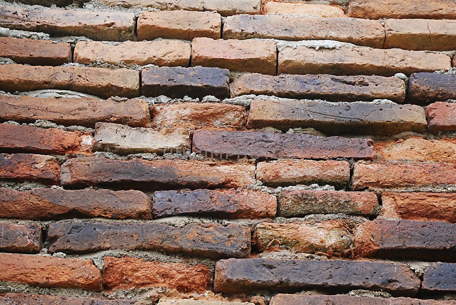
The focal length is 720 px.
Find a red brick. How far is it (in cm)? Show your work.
Location: (154, 275)
Opposite edges: (103, 272), (211, 279)
Size in the image = sqrt((211 - 103)**2 + (279 - 272)**2) = 108 px
True size ~ 12.1 cm
Depth = focal length * true size / size in the image = 720 * 12.1 / 108 = 80.7 cm
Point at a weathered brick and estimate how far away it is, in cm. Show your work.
Location: (314, 276)
Opposite edges: (215, 273), (418, 278)
Size in the image = sqrt((418 - 215)**2 + (278 - 273)**2) = 203 px
True size ~ 22.3 cm
Depth = focal length * true size / size in the image = 720 * 22.3 / 203 = 79.1 cm
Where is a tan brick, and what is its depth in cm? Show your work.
Location: (359, 61)
Opposite edges: (279, 60), (449, 61)
Size in the image = sqrt((449 - 279)**2 + (61 - 60)**2) = 170 px
True size ~ 22.4 cm
Depth = focal length * true size / size in the image = 720 * 22.4 / 170 = 94.9 cm
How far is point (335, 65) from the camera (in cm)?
94.7
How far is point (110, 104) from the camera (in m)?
0.908
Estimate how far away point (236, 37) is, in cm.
97.5
